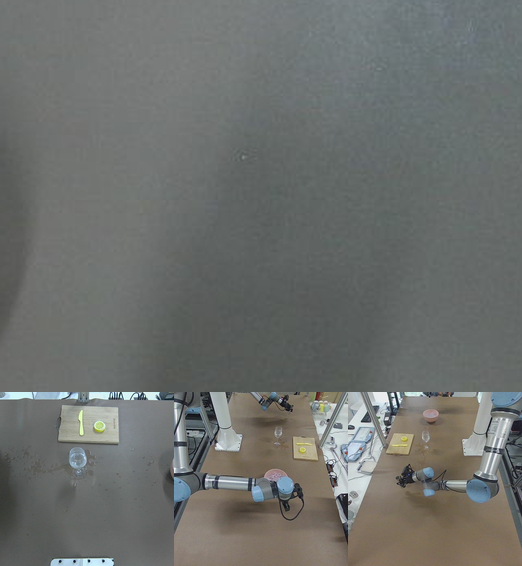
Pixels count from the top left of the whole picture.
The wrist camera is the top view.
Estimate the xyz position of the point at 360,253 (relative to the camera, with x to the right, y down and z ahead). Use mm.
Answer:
(44, 25, 339)

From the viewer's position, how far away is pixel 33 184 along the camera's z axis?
0.361 m

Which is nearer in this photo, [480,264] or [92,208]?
[480,264]

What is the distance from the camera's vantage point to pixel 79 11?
1.212 feet

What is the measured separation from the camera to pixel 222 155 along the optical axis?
0.352 metres

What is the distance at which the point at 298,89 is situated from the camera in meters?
0.352

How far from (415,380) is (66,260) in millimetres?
168

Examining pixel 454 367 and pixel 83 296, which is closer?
pixel 454 367

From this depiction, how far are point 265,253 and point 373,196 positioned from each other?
0.055 metres

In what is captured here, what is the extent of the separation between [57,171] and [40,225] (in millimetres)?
27

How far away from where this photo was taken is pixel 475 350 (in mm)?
329

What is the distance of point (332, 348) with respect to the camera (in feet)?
1.101

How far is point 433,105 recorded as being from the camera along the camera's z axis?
34.4 centimetres

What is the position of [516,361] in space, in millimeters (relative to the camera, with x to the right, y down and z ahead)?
(108, 70, 327)

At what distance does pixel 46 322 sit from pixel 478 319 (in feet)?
0.642

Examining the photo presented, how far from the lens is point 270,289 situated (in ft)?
1.121

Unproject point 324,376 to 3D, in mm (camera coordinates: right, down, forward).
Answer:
(28, 79, 335)

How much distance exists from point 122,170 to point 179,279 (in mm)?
59

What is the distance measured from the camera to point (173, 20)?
14.29 inches

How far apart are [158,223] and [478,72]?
162 mm
